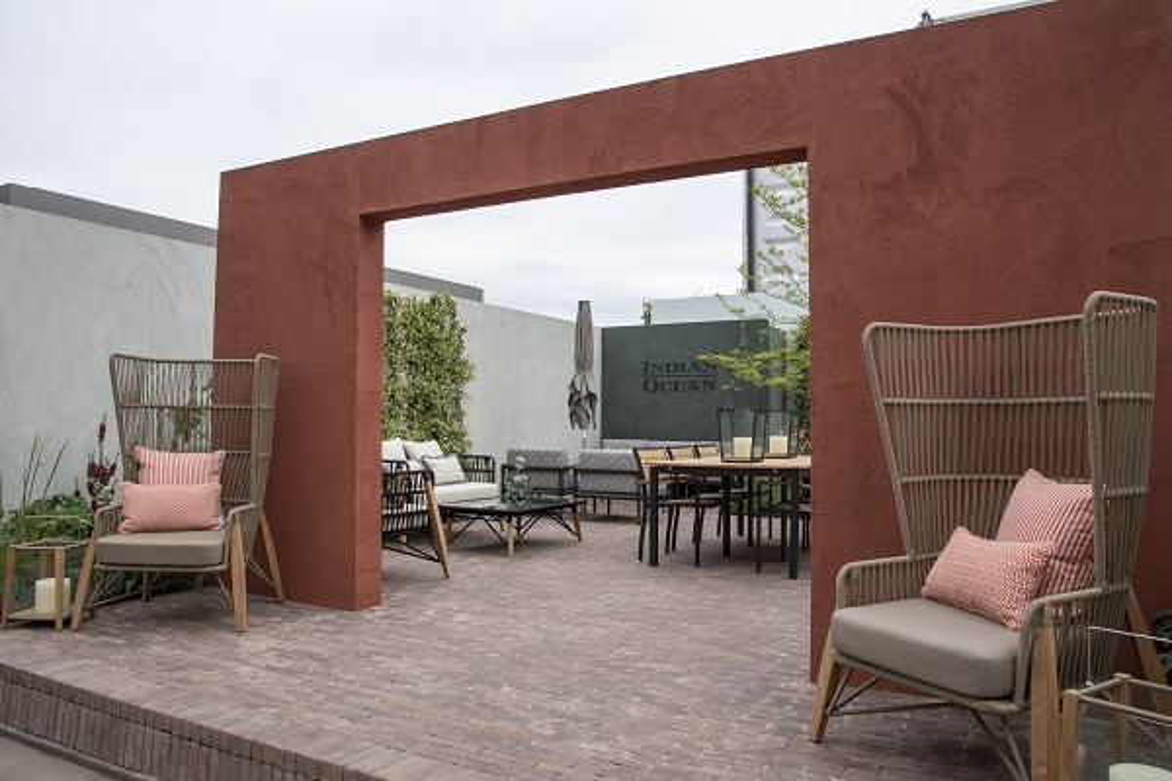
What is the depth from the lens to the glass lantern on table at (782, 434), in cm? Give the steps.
Edge pixels: (782, 410), (782, 458)
Physical size across the line of sight ≈ 38.3 cm
Size in pixels = 458 − 410 = 48 px
Focal length ≈ 880 px
Distance from the camera = focal length × physical size / size in pixels = 880 × 38.3 / 48 = 702.2 cm
